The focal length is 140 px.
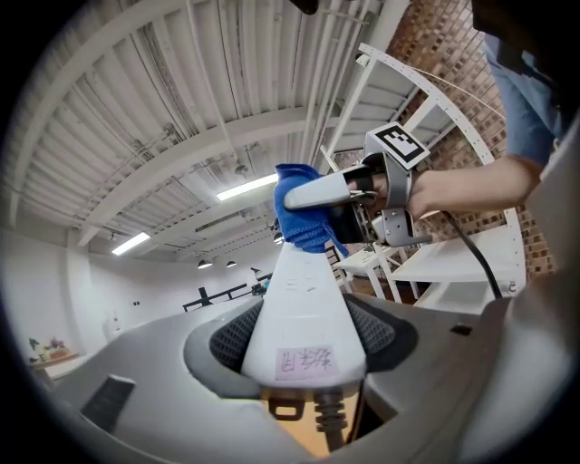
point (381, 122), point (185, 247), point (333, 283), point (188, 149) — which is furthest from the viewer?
point (185, 247)

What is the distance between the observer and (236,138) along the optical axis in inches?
52.63

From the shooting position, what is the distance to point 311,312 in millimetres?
75

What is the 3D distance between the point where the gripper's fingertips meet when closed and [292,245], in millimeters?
53

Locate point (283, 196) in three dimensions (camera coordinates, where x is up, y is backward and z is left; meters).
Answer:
(0.039, -0.159, 0.017)

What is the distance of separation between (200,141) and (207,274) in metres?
4.188

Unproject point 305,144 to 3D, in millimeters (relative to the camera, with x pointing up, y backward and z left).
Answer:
(1352, -1992, -137)

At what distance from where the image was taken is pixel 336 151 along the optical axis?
1.201 meters

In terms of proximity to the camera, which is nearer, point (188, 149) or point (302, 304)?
point (302, 304)

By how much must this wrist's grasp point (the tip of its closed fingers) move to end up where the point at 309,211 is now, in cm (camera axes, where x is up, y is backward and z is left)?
(7.3, -4.4, -0.6)

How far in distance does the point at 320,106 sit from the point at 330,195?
2.085m

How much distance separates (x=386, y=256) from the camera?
108.4 centimetres

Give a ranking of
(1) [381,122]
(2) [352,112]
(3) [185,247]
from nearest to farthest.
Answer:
(2) [352,112], (1) [381,122], (3) [185,247]

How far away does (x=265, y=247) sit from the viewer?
172.41 inches

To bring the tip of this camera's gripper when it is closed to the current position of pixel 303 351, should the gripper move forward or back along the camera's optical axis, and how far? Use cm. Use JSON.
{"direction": "back", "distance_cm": 5.9}

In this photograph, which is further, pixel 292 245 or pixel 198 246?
pixel 198 246

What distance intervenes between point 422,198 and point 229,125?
6.476ft

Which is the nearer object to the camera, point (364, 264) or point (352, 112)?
point (352, 112)

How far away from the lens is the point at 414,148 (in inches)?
4.30

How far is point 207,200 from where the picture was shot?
2.564m

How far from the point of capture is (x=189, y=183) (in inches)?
76.02

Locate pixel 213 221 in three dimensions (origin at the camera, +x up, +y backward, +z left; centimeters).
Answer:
(17.6, -306.1, 206.4)

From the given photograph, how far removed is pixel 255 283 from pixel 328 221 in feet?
7.145

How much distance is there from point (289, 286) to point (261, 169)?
8.947 feet

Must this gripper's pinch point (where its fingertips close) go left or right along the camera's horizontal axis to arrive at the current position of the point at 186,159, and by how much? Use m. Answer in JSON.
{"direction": "left", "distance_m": 1.310}

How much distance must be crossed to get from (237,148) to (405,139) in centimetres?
223.5

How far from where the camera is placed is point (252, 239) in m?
4.433
